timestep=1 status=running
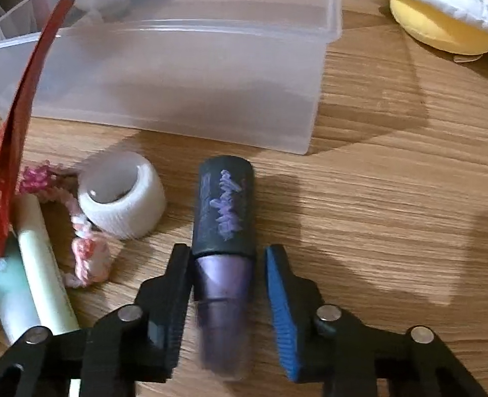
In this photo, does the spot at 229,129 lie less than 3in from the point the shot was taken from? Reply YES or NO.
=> NO
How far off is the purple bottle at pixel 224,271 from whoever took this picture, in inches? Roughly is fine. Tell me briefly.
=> Somewhere near 4in.
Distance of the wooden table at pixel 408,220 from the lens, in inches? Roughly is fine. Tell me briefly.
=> Looks like 5in.
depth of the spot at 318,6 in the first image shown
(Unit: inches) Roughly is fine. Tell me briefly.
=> It's about 9in away.
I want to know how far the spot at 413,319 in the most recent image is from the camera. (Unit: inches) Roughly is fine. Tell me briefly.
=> About 4in.
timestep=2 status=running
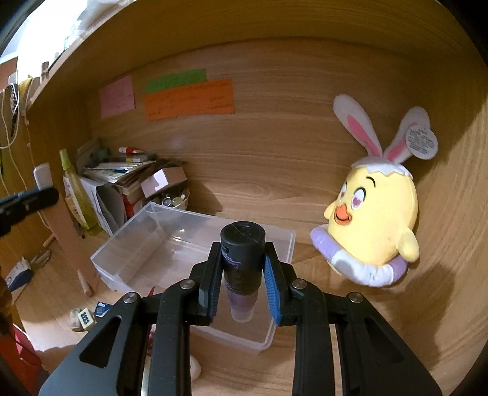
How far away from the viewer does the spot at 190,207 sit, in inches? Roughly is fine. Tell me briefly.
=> It's about 18in away.
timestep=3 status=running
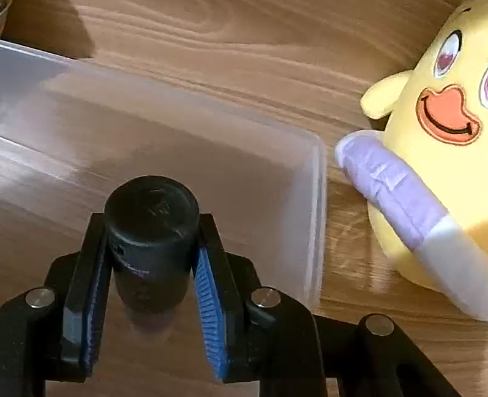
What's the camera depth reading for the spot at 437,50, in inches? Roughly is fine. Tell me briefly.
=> It's about 8in away.
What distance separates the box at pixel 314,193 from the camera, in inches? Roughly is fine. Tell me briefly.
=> Somewhere near 6in.
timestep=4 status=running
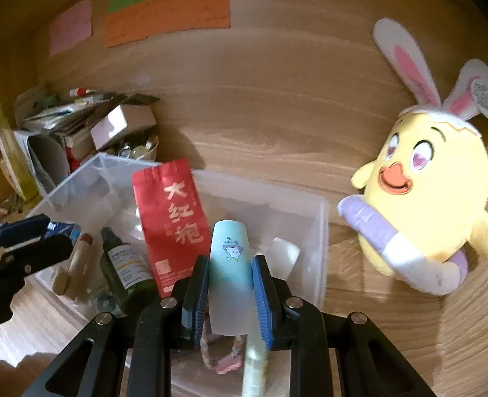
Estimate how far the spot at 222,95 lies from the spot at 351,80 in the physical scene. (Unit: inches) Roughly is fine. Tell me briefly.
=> About 7in, straight-line.
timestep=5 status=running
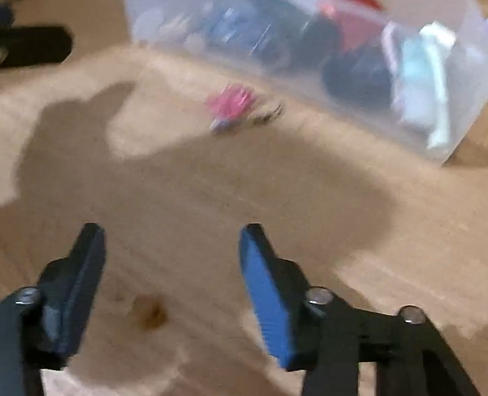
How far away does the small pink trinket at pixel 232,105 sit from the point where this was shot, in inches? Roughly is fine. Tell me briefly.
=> Depth: 8in.
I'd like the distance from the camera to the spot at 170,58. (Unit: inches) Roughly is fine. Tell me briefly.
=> The spot at 170,58 sits about 9in away.
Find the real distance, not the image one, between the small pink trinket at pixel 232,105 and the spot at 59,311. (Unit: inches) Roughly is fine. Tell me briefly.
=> Somewhere around 7in.
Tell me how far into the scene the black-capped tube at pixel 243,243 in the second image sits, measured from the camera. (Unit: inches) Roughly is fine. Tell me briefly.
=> Somewhere near 4in.
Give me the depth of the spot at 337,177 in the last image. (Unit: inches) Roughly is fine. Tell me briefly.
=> I'd say 7in.
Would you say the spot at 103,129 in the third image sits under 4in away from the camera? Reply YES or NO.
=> NO
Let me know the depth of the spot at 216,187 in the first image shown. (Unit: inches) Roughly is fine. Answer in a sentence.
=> The camera is 5in from the spot at 216,187 in the first image shown.
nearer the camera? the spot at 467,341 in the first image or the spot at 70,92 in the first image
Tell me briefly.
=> The spot at 467,341 in the first image, I think.
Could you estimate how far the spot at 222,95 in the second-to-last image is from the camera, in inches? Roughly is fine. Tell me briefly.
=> Estimated at 10in.
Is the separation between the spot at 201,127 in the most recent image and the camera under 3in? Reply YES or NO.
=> NO
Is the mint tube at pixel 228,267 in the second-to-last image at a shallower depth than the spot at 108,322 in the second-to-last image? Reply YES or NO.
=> NO
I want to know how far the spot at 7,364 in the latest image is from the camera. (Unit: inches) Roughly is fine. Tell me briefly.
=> 2in.
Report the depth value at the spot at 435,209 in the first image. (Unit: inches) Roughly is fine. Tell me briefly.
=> Roughly 6in from the viewpoint.
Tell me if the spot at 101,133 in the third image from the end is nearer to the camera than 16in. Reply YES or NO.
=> YES
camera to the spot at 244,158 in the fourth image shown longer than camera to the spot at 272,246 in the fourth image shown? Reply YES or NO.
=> YES
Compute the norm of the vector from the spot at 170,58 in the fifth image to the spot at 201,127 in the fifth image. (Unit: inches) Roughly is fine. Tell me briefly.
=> Best guess: 3in.
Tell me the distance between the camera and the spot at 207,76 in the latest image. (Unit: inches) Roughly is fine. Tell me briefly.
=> The depth is 9in.
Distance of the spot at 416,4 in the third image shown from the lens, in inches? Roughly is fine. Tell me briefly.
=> It's roughly 9in from the lens.
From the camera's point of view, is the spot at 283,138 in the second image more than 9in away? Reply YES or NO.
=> YES
